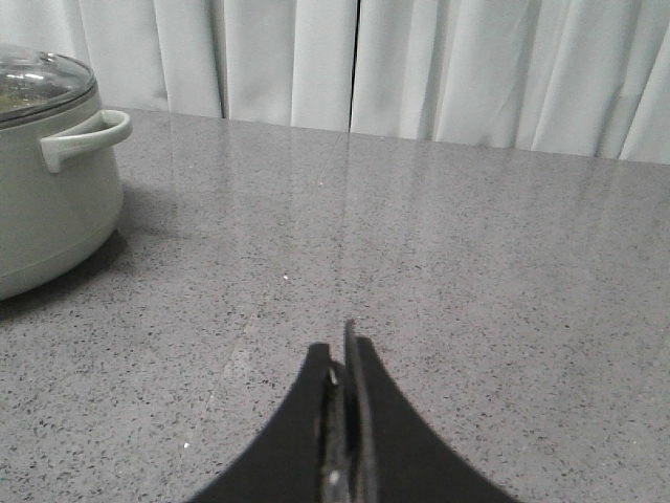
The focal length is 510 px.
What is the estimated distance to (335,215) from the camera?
53.8 centimetres

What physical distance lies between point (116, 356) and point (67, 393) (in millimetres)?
37

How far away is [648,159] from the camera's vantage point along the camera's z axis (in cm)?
72.8

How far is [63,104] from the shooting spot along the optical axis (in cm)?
35.5

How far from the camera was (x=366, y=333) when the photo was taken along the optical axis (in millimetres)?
375

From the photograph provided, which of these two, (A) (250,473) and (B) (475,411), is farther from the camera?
(B) (475,411)

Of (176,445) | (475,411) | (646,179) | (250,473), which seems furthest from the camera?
(646,179)

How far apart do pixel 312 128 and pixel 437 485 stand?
750 mm

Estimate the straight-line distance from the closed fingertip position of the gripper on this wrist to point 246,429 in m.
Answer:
0.203

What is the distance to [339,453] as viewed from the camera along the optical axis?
3.89 inches

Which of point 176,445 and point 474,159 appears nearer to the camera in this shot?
point 176,445

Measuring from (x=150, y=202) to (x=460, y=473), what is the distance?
20.40 inches

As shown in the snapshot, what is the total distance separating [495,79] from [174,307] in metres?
0.538

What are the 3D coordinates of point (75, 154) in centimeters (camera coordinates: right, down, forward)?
(-17.2, -5.7, 35.0)

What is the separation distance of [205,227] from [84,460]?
25.8cm

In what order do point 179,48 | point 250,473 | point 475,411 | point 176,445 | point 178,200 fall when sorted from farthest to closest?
point 179,48 → point 178,200 → point 475,411 → point 176,445 → point 250,473

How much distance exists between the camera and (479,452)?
292 mm

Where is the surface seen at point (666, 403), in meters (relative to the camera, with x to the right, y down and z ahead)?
(0.214, 0.105, 0.332)

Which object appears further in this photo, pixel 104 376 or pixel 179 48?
pixel 179 48

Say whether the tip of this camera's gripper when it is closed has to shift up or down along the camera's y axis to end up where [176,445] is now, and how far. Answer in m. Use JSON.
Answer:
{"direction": "down", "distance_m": 0.081}

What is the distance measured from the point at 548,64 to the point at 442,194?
0.258 meters

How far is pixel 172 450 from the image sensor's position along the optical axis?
0.282 m

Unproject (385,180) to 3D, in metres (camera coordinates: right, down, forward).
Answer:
(0.066, -0.071, 0.626)

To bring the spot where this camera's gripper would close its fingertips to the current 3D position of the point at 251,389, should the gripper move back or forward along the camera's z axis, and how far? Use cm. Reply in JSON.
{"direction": "forward", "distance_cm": 20.7}

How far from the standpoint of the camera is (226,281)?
42.2 centimetres

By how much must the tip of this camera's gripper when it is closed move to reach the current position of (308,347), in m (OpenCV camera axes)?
(-0.019, 0.043, 0.241)

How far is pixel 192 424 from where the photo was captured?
298mm
